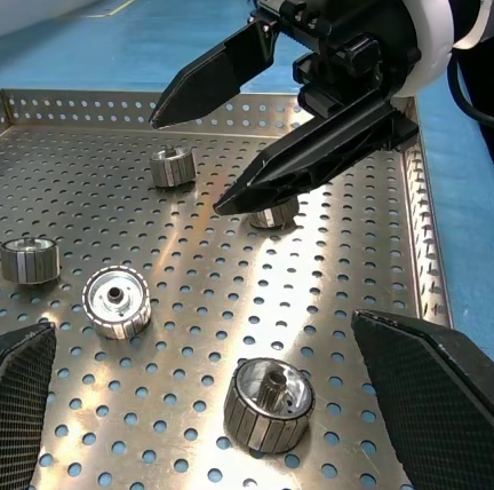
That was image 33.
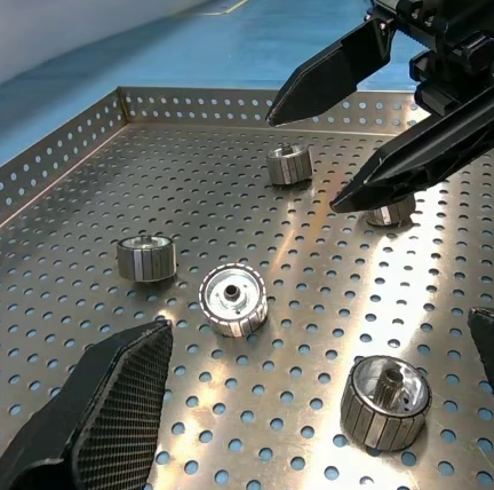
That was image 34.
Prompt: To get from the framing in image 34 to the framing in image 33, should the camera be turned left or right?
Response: right

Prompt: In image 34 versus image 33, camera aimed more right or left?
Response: left

